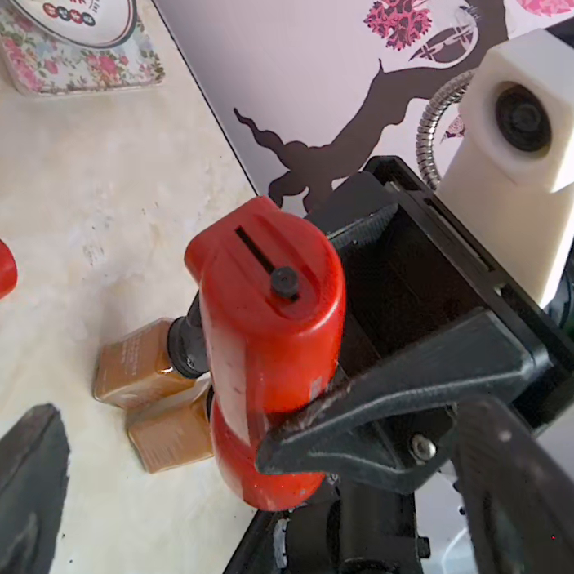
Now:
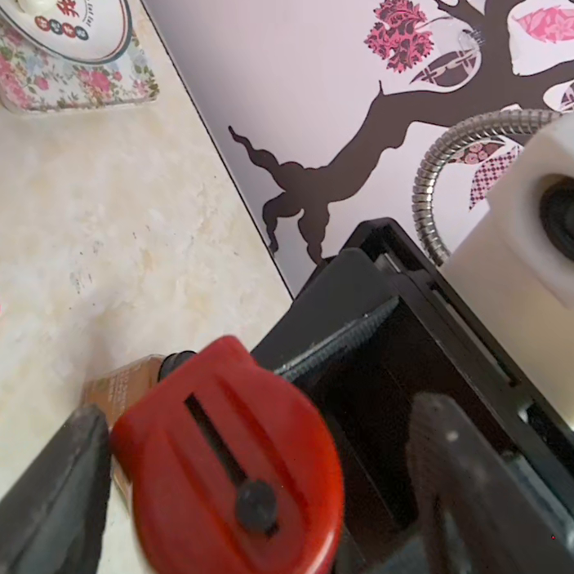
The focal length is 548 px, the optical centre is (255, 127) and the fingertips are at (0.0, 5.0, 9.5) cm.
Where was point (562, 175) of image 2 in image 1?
[507, 81]
